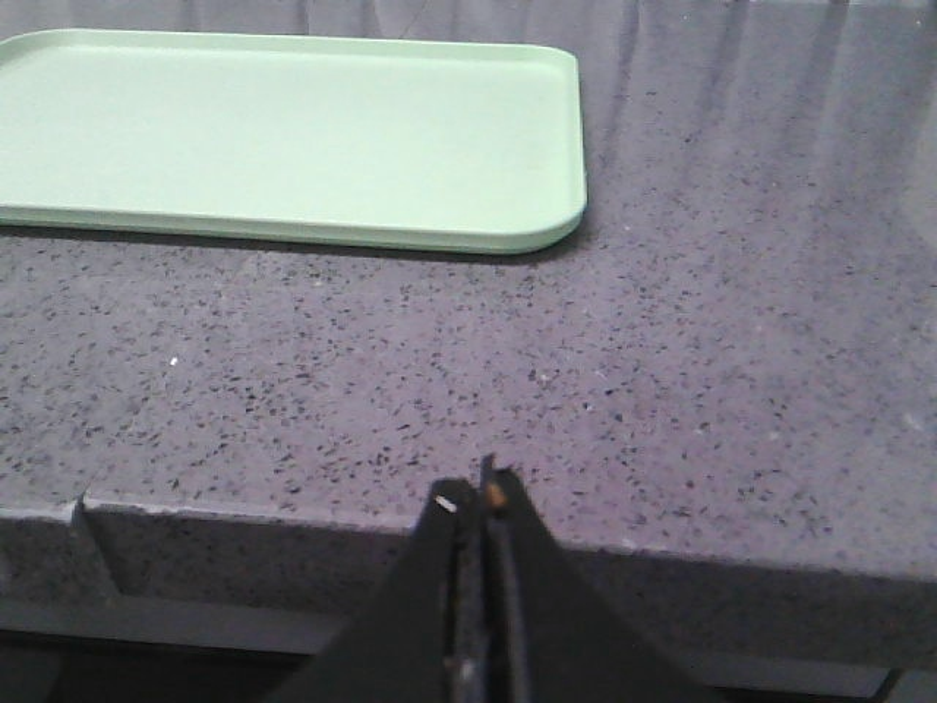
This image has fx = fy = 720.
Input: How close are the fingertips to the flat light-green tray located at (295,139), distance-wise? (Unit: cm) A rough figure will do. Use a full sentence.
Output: Distance from the claw tips to the flat light-green tray located at (295,139) is estimated at 29 cm.
